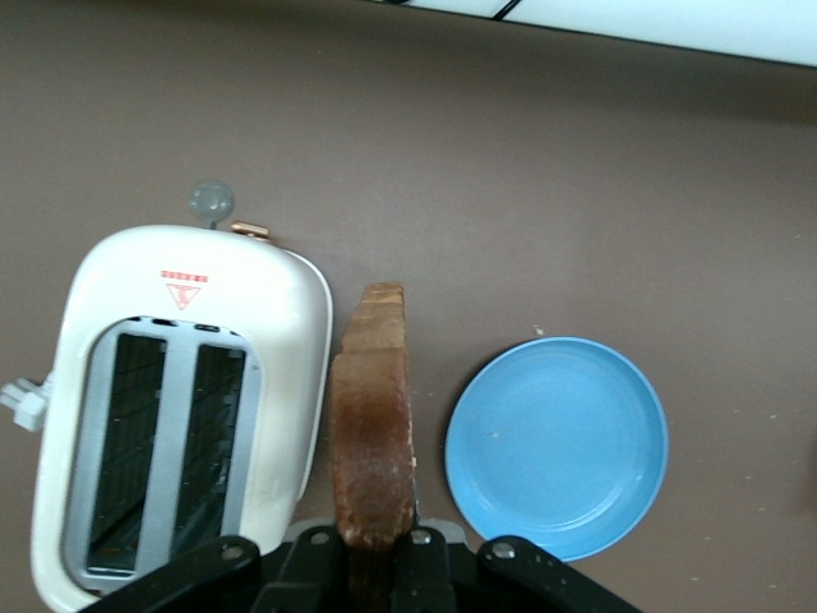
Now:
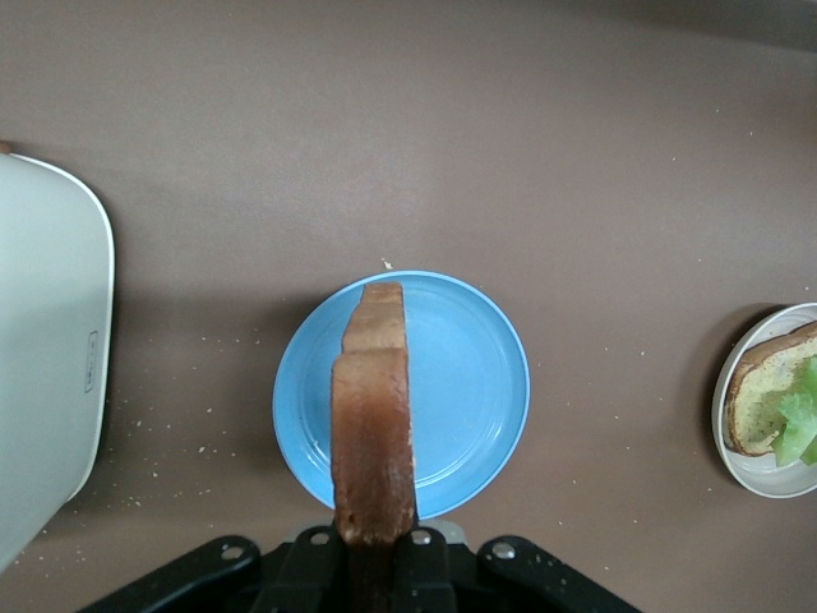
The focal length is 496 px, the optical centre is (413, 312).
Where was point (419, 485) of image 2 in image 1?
[563, 529]
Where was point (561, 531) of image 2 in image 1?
[695, 588]
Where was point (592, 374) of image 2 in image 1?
[723, 434]
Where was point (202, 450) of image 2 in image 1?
hidden
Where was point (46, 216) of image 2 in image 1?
[317, 295]
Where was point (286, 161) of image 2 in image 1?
[460, 246]
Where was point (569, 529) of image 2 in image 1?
[704, 586]
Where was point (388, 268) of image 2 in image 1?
[540, 334]
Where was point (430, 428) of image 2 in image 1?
[573, 476]
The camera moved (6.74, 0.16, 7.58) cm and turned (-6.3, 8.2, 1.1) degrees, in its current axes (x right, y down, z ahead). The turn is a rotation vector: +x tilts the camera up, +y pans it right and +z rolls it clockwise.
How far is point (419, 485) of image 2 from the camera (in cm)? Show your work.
In image 1: (563, 529)
Lens distortion: small
Without the rotation = (563, 529) rotated by (6.3, -8.2, -1.1) degrees = (487, 459)
Disparity in x = 487 - 419 = 68 px
Pixels from centre = 487 - 413 = 74 px
Depth = (focal length * move right - pixels from centre * move ahead) / disparity = (496 * 6.74 - 74 * 7.58) / 68 = (3343.04 - 560.92) / 68 = 2782.12 / 68 = 40.9 cm
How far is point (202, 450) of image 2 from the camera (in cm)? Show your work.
In image 1: hidden, so can't triangulate
Depth: about 36.4 cm
